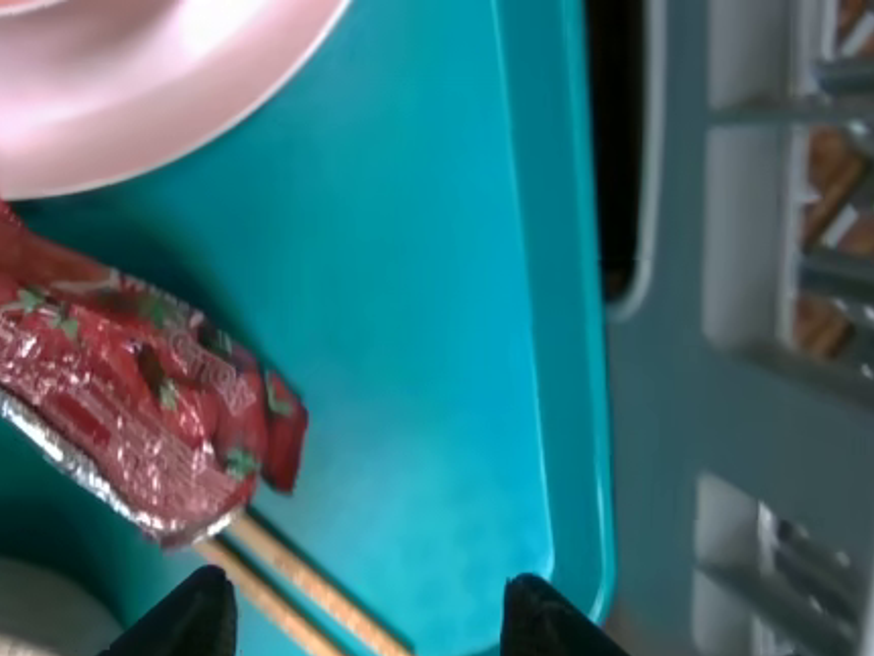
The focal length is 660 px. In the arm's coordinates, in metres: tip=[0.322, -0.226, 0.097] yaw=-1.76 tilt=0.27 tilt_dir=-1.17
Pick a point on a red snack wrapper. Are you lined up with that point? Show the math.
Red snack wrapper: at (147, 403)
Spot straight below the gripper: (295, 388)
Error right in the picture ≈ -0.036 m
Error up in the picture ≈ 0.007 m (measured parallel to the ground, though from here the point appears below the landing spot)
Picture right, in the arm's axes = (cos(yaw), sin(yaw)) = (cos(-1.76), sin(-1.76)) = (-0.188, -0.982)
Picture up, in the arm's axes = (-sin(yaw), cos(yaw)) = (0.982, -0.188)
Move = error right × picture right + error up × picture up = -0.036 × (-0.188, -0.982) + 0.007 × (0.982, -0.188) = (0.014, 0.034) m
Target = tip + move = (0.322, -0.226) + (0.014, 0.034) = (0.336, -0.192) m
Length of the move = √(0.014² + 0.034²) = 0.037 m
Lined up (within 0.02 m)? 0.037 ≥ 0.02, so no
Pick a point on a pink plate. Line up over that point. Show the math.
Pink plate: at (82, 90)
Spot straight below the gripper: (295, 388)
Error right in the picture ≈ -0.045 m
Error up in the picture ≈ 0.075 m
Picture right, in the arm's axes = (cos(yaw), sin(yaw)) = (cos(-1.76), sin(-1.76)) = (-0.188, -0.982)
Picture up, in the arm's axes = (-sin(yaw), cos(yaw)) = (0.982, -0.188)
Move = error right × picture right + error up × picture up = -0.045 × (-0.188, -0.982) + 0.075 × (0.982, -0.188) = (0.082, 0.030) m
Target = tip + move = (0.322, -0.226) + (0.082, 0.030) = (0.404, -0.196) m
Length of the move = √(0.082² + 0.030²) = 0.087 m
Lined up to begin with (within 0.02 m)? 0.087 ≥ 0.02, so no
